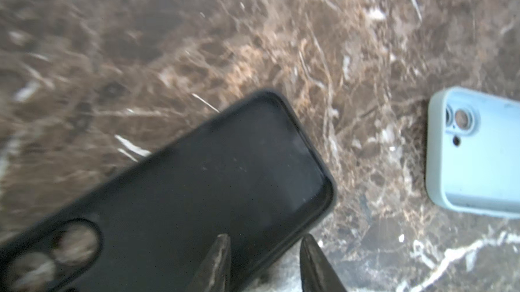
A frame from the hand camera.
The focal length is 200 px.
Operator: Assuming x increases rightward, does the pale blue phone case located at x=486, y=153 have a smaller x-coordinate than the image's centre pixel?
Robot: no
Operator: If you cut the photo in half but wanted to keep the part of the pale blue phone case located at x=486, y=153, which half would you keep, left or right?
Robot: right
